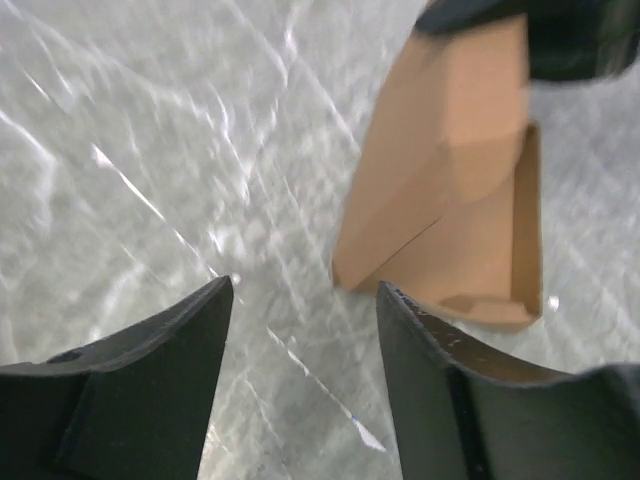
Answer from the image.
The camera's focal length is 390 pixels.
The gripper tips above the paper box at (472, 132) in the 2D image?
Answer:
No.
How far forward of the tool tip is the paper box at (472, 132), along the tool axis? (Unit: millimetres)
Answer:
Approx. 48 millimetres.
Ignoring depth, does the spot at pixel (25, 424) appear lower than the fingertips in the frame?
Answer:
Yes.
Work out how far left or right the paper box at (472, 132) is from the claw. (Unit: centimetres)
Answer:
6.5 centimetres right.
